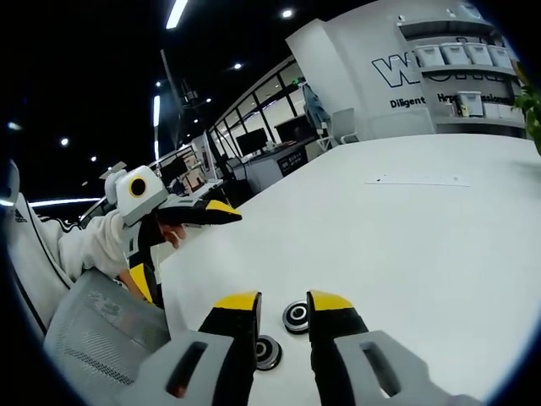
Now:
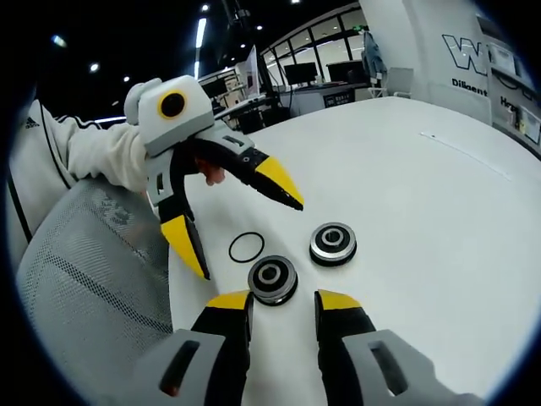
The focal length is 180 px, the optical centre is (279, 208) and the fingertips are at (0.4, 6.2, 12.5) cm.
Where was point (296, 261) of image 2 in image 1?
[276, 335]
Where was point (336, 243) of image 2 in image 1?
[302, 317]
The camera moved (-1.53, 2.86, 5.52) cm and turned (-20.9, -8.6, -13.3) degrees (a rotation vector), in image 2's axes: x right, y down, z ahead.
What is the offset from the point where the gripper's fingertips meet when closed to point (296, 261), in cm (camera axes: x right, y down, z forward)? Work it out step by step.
In image 1: (276, 335)
Lens distortion: too large to triangulate
Estimated depth ~ 16.4 cm
Right of the camera ~ 1.6 cm
Down from the camera ~ 5.0 cm
Offset = (right, down, depth) - fingertips = (1.6, 5.0, 16.4) - (0.4, 6.2, 12.5) = (1.2, -1.2, 3.9) cm
Would the fingertips close on that exact spot? no
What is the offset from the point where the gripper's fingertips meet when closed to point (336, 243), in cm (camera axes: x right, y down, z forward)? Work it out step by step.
In image 1: (302, 317)
Lens distortion: too large to triangulate
Estimated depth ~ 14.3 cm
Right of the camera ~ 4.8 cm
Down from the camera ~ 2.9 cm
Offset = (right, down, depth) - fingertips = (4.8, 2.9, 14.3) - (0.4, 6.2, 12.5) = (4.4, -3.3, 1.8) cm
Would the fingertips close on that exact spot? no
